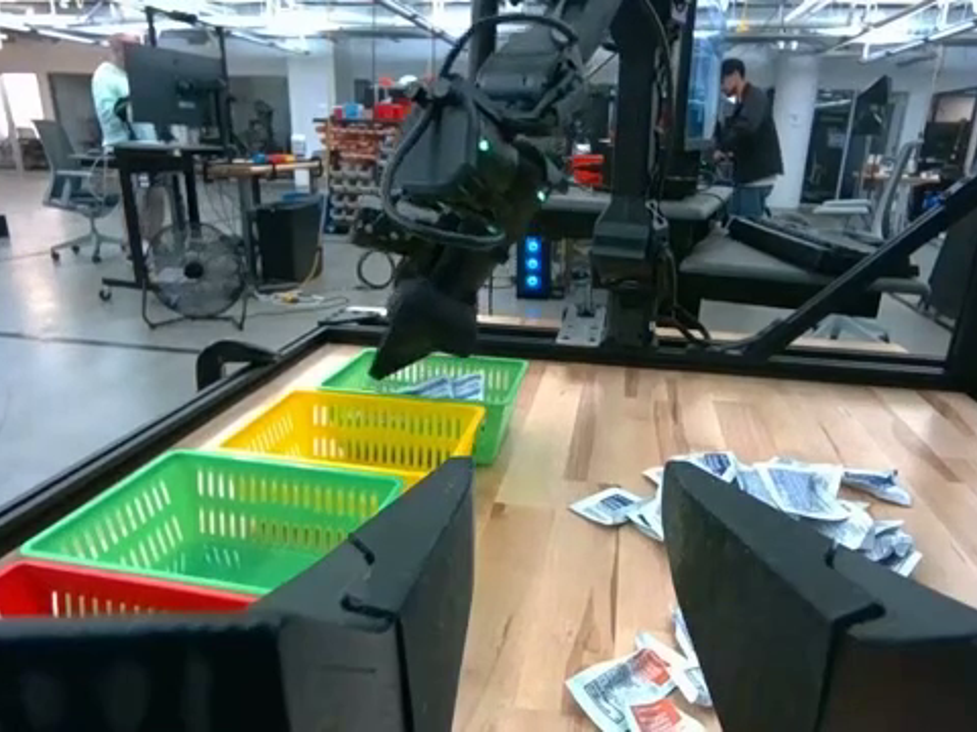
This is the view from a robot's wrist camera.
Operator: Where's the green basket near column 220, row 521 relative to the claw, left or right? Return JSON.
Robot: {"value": "left"}
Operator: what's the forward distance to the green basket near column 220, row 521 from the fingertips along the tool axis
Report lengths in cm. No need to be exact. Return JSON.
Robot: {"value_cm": 25}
